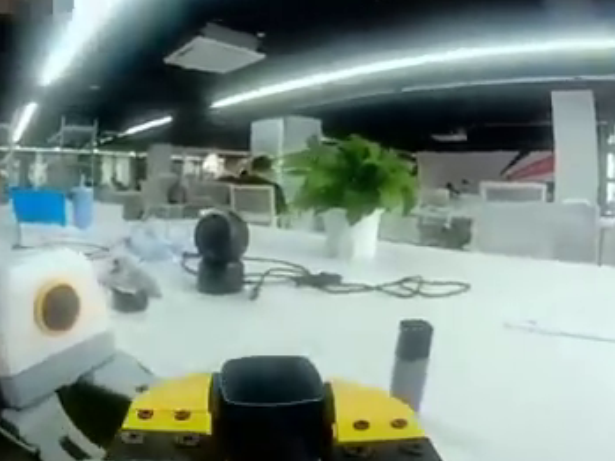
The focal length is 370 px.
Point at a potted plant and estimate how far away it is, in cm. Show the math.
Position in the image: (358, 180)
Endpoints: (320, 213), (398, 153)
Size in pixels = sqrt((398 - 320)**2 + (213 - 153)**2) = 98 px
Real size ~ 24.3 cm
Distance = focal length * real size / size in pixels = 370 * 24.3 / 98 = 91.7 cm
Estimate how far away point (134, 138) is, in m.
5.237
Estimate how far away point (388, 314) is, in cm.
51.8
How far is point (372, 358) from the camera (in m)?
0.373
